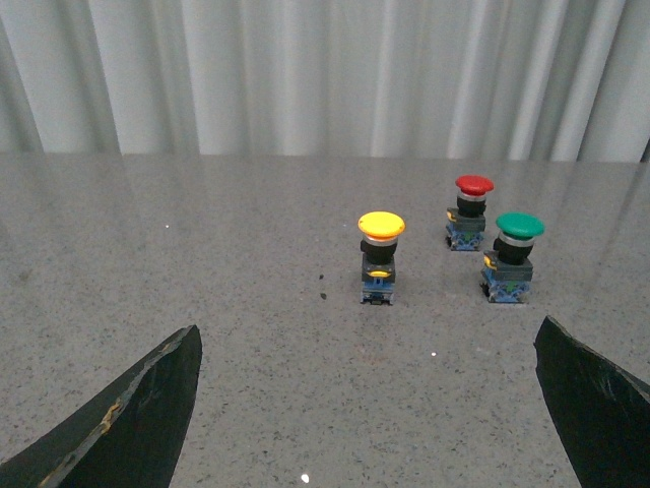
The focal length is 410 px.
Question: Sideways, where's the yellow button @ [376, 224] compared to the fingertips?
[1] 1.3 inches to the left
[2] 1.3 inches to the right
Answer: 2

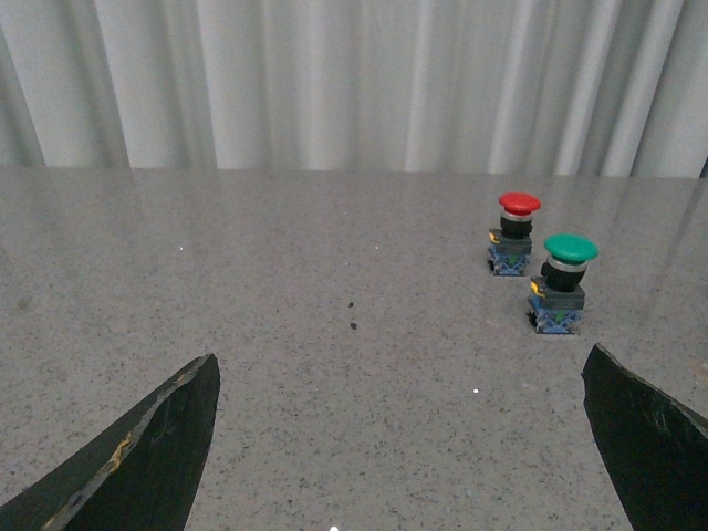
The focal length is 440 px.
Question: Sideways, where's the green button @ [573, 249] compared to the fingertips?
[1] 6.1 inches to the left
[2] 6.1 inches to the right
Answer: 2

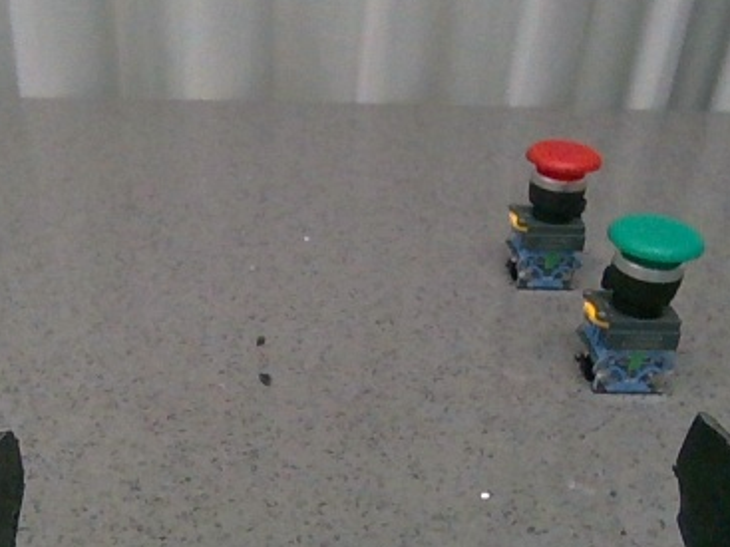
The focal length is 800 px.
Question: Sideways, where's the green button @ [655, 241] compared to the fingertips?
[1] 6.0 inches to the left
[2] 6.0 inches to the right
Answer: 2

